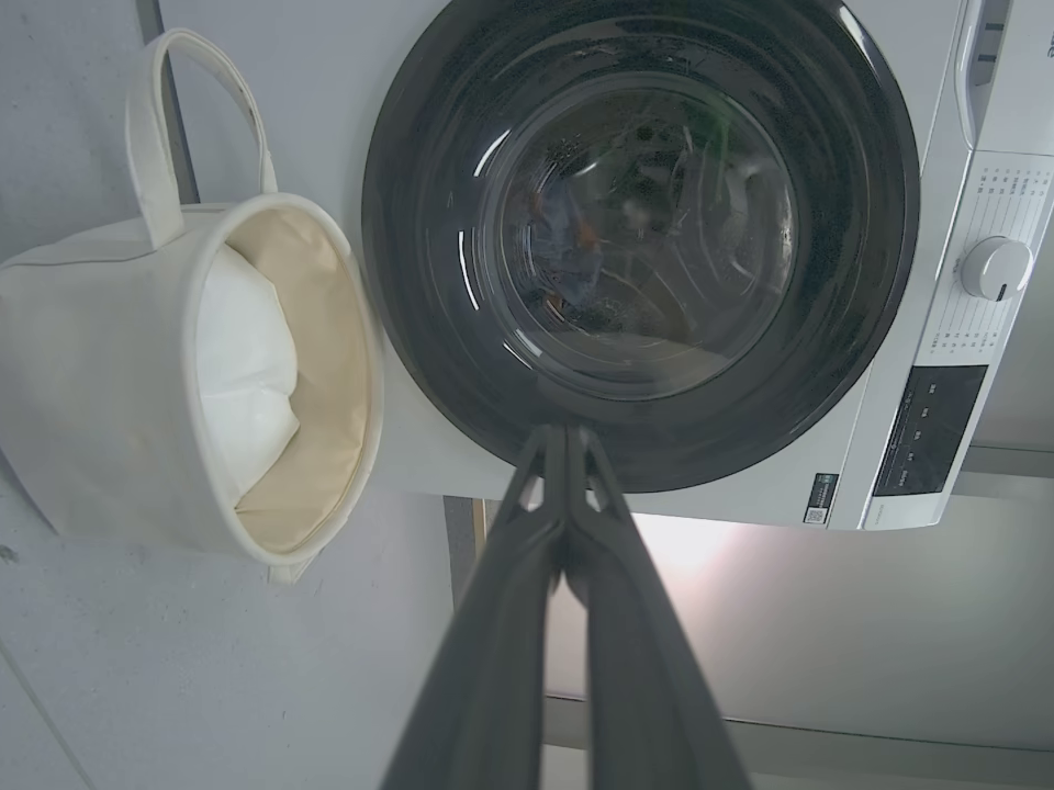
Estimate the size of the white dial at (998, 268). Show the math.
Actual size ~ 5.4 cm
Edge pixels: (965, 259), (1027, 277)
Size in pixels = sqrt((1027 - 965)**2 + (277 - 259)**2) = 65 px
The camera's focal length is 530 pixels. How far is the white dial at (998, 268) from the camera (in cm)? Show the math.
Depth = focal length * actual size / size in pixels = 530 * 5.4 / 65 = 44.0 cm
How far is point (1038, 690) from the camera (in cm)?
110.0
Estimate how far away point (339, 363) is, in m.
0.57
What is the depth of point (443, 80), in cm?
42.7
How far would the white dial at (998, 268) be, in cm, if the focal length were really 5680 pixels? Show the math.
Depth = focal length * actual size / size in pixels = 5680 * 5.4 / 65 = 471.9 cm
